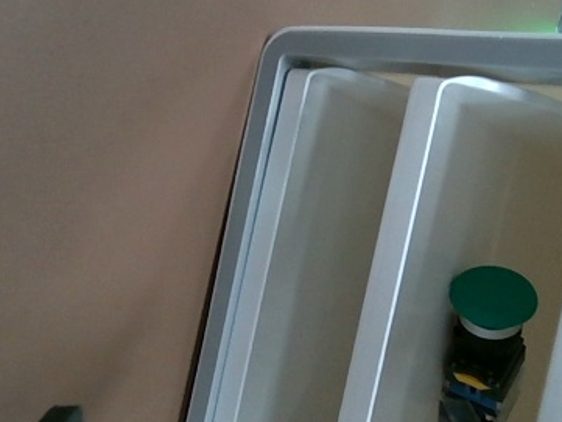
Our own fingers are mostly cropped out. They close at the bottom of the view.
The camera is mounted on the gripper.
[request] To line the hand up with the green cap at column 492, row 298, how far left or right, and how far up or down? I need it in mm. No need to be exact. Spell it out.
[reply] ninety-five millimetres right, five millimetres up
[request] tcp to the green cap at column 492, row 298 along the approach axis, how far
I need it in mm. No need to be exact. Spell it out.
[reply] one hundred five millimetres
